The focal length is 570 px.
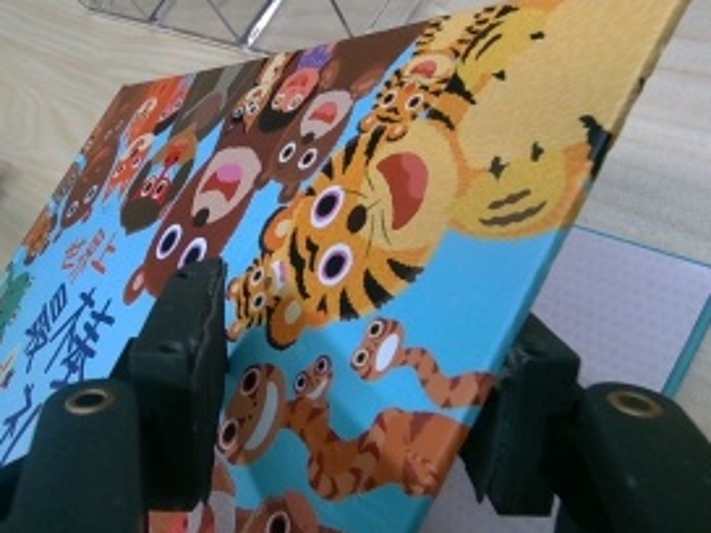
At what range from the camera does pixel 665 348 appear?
16.0 centimetres

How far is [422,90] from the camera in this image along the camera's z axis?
0.356 feet

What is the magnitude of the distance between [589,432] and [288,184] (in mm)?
90

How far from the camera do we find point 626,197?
17.8 cm

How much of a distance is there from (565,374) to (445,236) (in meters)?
0.025

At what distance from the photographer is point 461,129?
0.310 feet

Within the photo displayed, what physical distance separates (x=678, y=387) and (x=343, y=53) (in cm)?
12.2

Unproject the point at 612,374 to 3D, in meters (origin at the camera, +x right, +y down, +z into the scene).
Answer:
(0.068, 0.029, 0.162)

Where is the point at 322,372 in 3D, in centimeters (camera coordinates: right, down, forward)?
(-0.5, 1.7, 9.0)

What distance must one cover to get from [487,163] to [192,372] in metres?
0.052

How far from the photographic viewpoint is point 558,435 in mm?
75

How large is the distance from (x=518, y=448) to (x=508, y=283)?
21 mm

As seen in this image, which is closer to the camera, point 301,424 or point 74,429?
point 74,429

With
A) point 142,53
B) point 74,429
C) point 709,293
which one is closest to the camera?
point 74,429

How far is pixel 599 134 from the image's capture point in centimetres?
7.7

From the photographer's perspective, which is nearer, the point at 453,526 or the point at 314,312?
the point at 314,312

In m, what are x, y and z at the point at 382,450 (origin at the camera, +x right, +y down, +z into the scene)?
(0.003, 0.024, 0.076)

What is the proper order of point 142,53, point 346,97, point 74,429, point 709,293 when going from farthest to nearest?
point 142,53
point 709,293
point 346,97
point 74,429

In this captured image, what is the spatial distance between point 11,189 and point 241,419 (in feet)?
0.932

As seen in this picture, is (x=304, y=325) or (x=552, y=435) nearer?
(x=552, y=435)

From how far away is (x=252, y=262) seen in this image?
13.0 centimetres

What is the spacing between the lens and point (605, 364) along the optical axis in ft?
0.536

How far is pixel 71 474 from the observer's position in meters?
0.053
